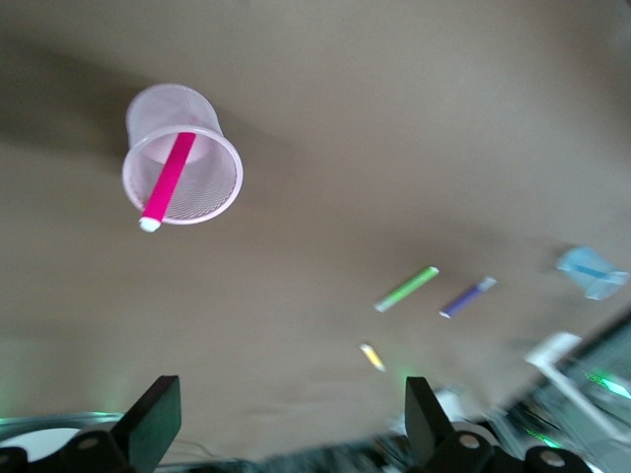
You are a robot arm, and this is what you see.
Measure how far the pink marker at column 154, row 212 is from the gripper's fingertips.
About 19.8 centimeters.
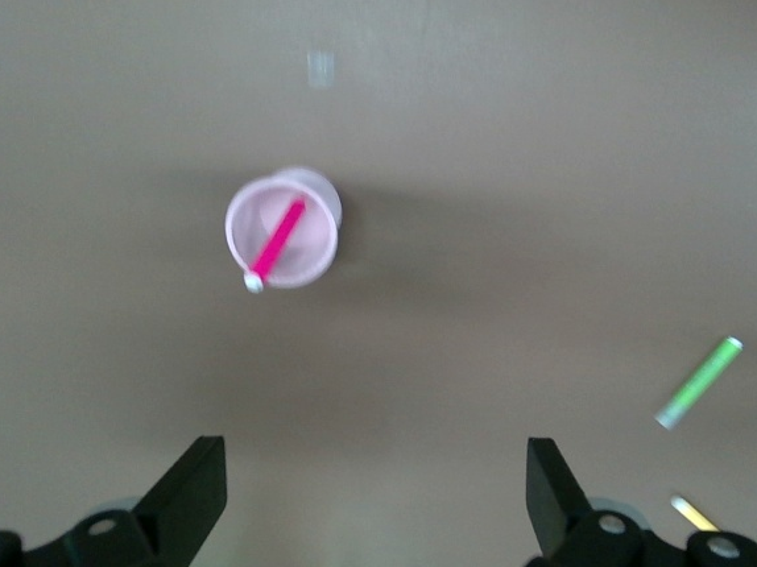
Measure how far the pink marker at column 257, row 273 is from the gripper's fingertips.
About 28.5 centimeters.
